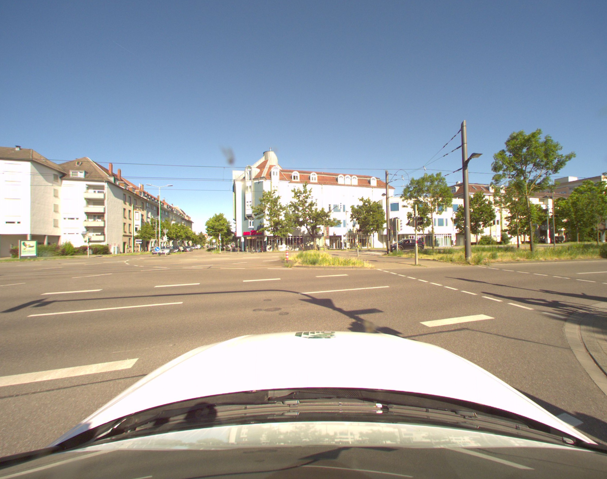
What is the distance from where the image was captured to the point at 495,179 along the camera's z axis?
15.4m

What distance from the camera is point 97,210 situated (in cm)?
4703

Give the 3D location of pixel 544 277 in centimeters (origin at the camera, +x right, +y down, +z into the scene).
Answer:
(913, 142, 897)

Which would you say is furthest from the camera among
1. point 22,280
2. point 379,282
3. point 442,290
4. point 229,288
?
point 22,280

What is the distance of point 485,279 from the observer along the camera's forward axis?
872 centimetres

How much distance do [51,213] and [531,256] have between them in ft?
212

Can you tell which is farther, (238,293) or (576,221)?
(576,221)

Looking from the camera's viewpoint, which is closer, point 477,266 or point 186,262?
point 477,266

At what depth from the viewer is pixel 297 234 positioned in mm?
50260

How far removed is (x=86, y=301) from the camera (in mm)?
6729

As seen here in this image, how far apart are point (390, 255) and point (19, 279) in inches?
949

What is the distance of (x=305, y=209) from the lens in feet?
150

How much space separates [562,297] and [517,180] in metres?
13.3

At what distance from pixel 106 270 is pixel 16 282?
4711 mm

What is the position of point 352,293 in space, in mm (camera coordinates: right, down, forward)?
(1388, 1506, 6818)

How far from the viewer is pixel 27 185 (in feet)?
129

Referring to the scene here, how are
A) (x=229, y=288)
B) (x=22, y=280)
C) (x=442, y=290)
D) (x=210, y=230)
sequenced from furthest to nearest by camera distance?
(x=210, y=230) > (x=22, y=280) > (x=229, y=288) > (x=442, y=290)

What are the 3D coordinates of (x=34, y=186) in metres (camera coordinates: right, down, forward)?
(-42.43, -8.36, 40.15)

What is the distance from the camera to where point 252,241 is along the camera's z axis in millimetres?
53945

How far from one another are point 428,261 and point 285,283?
11050 millimetres

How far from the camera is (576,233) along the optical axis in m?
48.4

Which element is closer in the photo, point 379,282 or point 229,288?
point 229,288

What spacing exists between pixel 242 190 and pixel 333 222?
19.0 m
